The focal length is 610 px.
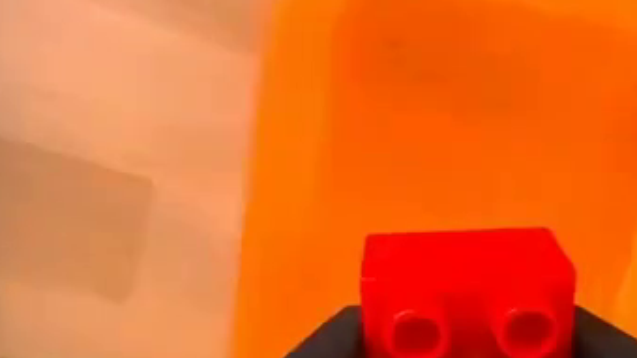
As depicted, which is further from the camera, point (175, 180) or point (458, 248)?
point (175, 180)

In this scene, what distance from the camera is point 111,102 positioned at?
0.189m

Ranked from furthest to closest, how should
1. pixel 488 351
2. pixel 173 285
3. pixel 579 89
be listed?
pixel 173 285 → pixel 579 89 → pixel 488 351

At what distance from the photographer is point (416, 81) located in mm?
180

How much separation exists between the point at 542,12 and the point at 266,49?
0.079 m

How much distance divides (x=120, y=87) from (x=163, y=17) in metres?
0.023

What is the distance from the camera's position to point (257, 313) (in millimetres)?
201

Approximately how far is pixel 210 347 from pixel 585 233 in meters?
0.128

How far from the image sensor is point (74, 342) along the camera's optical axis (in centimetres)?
20.8

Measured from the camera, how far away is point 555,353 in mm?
82

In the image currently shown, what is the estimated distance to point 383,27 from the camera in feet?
0.582

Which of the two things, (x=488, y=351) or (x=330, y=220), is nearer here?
(x=488, y=351)

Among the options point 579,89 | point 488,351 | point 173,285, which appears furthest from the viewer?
point 173,285

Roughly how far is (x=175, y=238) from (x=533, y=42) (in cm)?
12.3

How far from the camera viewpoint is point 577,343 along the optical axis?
0.084m

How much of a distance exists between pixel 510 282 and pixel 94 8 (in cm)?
14.6

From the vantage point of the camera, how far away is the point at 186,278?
0.200 m

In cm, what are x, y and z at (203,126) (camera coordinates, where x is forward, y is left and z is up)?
(18.8, 3.3, 1.5)

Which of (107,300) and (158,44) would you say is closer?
(158,44)

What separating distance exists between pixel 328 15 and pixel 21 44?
0.278 feet

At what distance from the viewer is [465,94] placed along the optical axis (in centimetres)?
18.0

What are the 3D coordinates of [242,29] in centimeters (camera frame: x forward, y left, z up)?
(18.1, 2.0, 4.1)

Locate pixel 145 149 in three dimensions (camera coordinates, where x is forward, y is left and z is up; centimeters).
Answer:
(19.1, 5.0, 0.8)
